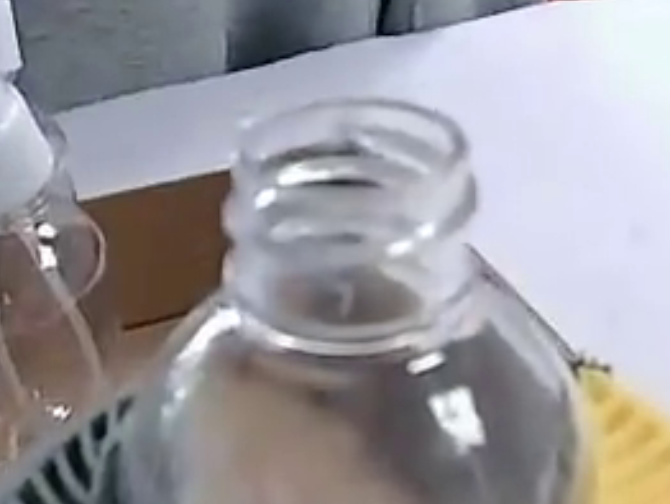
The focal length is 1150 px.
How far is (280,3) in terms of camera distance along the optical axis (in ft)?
1.981

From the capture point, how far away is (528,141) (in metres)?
0.548

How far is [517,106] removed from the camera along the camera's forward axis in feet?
1.890

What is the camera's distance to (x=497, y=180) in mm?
524

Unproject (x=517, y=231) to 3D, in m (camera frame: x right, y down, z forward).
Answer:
(0.077, -0.009, 0.489)

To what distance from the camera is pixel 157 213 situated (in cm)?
40.1

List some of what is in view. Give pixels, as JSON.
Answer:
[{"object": "open bottle", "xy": [351, 231]}]

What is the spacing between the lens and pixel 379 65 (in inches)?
24.31

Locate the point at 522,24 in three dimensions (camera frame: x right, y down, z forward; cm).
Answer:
(10.7, -12.9, 65.1)

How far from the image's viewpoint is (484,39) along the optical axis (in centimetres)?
63.8

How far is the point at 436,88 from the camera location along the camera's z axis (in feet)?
1.952
